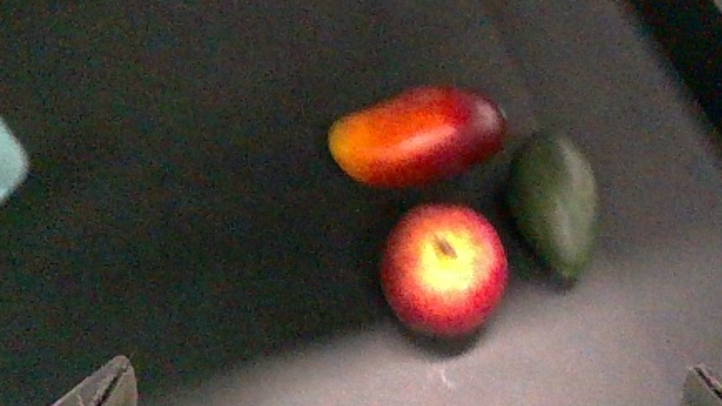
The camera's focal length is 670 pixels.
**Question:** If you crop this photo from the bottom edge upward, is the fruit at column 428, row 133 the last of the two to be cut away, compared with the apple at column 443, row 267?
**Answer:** yes

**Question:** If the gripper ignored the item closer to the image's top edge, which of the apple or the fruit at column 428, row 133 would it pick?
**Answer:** the apple

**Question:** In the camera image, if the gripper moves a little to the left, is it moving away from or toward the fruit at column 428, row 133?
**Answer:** away from

